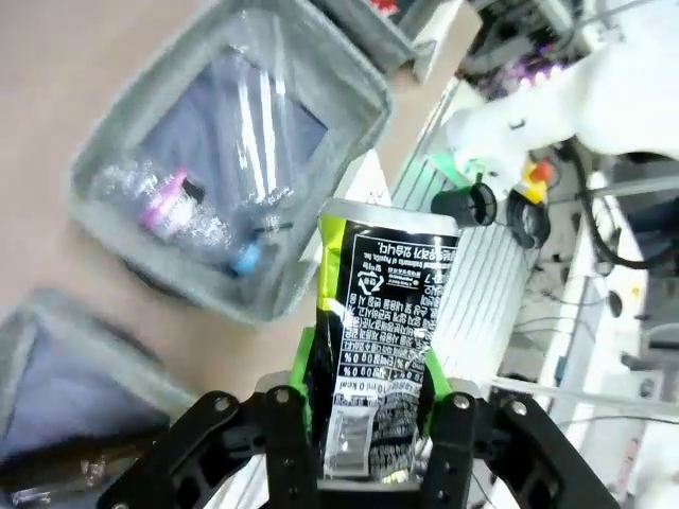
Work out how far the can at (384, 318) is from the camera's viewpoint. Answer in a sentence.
I'd say 11.9 cm.
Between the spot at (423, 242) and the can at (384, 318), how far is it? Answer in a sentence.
I'd say 2.7 cm.
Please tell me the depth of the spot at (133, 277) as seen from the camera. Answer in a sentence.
Its depth is about 34.9 cm.
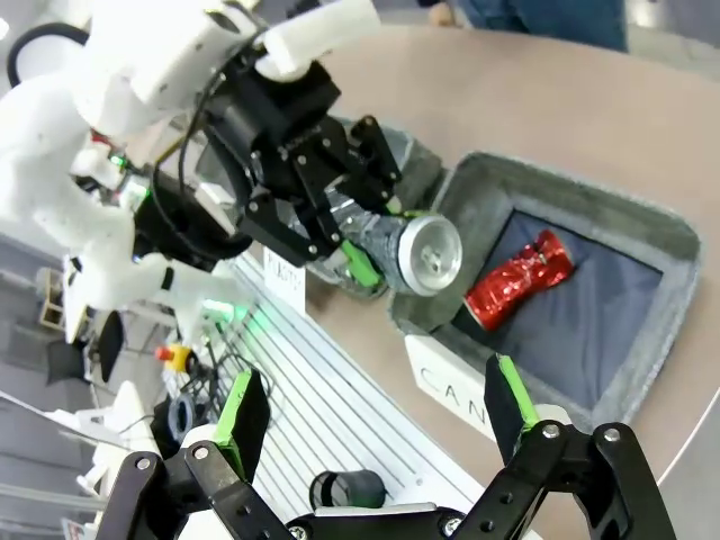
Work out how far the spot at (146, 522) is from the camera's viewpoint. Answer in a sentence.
I'd say 7.5 cm.
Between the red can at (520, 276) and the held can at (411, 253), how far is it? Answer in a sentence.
I'd say 21.0 cm.
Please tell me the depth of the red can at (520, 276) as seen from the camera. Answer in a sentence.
Its depth is about 41.1 cm.
